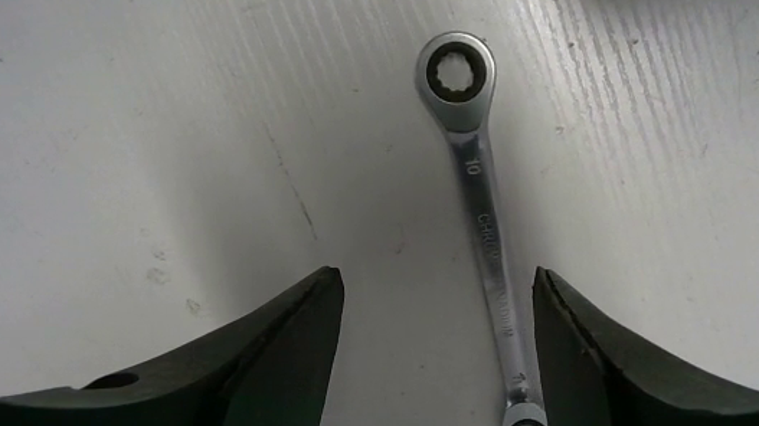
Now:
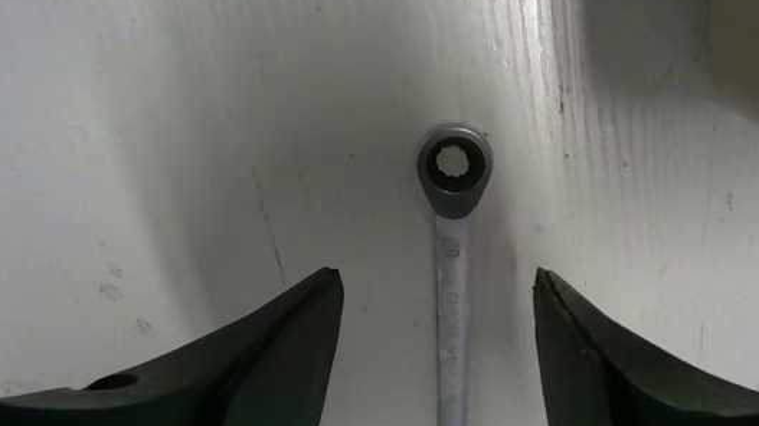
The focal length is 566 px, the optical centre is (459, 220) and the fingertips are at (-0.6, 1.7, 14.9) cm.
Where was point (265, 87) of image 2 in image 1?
[261, 38]
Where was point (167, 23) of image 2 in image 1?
out of view
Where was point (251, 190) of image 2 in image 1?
[267, 146]
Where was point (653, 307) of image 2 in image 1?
[703, 195]
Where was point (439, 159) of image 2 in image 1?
[440, 72]
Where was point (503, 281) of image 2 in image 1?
[534, 192]
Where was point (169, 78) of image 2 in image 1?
[173, 50]
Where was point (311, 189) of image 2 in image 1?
[323, 133]
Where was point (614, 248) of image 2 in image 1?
[644, 136]
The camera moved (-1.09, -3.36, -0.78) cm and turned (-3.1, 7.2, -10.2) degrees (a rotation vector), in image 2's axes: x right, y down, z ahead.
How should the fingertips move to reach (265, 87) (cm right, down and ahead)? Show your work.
In image 1: (261, 38)
Lens distortion: small
Without the rotation = (261, 38) rotated by (3.1, -7.2, 10.2) degrees = (214, -48)
Disparity in y = -48 - 87 = -135 px
Pixels from centre = -48 - 220 = -268 px
Depth = (focal length * move down - pixels from centre * move ahead) / disparity = (566 * (-3.36) - (-268) * (-0.78)) / (-135) = (-1901.76 - 209.04) / (-135) = -2110.8 / (-135) = 15.6 cm
Right of the camera = (x - centre x) * depth / focal length = (265 - 459) * 15.6 / 566 = -5.3 cm
Down from the camera = (y - centre y) * depth / focal length = (87 - 220) * 15.6 / 566 = -3.7 cm
From the fingertips = (right, down, depth) - fingertips = (-5.3, -3.7, 15.6) - (-0.6, 1.7, 14.9) = (-4.7, -5.4, 0.7) cm
If I closed now, would that point be between the fingertips? no
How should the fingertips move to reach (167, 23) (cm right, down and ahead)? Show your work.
In image 1: out of view, so can't triangulate
Depth by eye ≈ 15.0 cm
Right of the camera = (x - centre x) * depth / focal length = (167 - 459) * 15.0 / 566 = -7.7 cm
Down from the camera = (y - centre y) * depth / focal length = (23 - 220) * 15.0 / 566 = -5.2 cm
From the fingertips = (right, down, depth) - fingertips = (-7.7, -5.2, 15.0) - (-0.6, 1.7, 14.9) = (-7.1, -6.9, 0.1) cm
If I closed now, would that point be between the fingertips? no
